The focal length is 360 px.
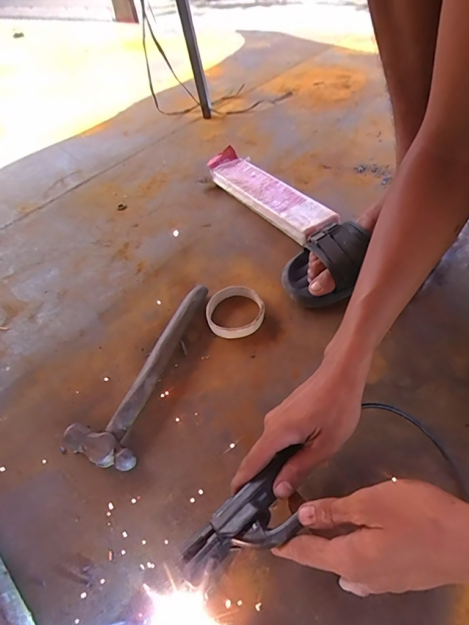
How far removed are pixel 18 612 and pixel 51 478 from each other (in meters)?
0.125

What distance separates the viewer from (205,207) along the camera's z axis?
755mm

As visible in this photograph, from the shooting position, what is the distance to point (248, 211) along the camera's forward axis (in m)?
0.720

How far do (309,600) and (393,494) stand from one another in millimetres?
146

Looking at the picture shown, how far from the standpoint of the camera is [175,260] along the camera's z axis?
0.650 metres

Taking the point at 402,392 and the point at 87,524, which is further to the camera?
the point at 402,392

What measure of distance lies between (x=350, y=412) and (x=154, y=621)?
0.793 feet

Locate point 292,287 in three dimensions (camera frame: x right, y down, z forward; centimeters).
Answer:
(8.7, -3.7, 54.5)

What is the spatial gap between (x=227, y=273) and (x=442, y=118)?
371 mm

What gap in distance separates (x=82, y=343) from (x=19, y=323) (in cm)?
12.8

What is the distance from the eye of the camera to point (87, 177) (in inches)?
35.27

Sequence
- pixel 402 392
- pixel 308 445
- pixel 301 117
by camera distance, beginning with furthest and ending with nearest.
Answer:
pixel 301 117 > pixel 402 392 > pixel 308 445

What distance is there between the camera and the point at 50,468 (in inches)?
16.61

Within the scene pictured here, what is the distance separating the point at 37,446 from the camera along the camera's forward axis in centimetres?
44.0

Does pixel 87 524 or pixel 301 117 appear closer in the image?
pixel 87 524

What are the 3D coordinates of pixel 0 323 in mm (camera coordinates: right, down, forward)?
(-378, 18, 585)

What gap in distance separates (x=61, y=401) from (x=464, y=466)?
478 millimetres

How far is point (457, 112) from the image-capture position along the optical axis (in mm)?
311

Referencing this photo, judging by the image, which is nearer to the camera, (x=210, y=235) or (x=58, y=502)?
(x=58, y=502)

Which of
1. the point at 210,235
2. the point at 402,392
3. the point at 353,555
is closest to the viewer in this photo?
the point at 353,555

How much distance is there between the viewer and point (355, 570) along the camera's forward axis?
0.243m

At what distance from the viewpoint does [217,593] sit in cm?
32.0

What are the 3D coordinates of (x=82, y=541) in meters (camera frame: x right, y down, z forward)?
(-0.153, 0.231, 0.367)
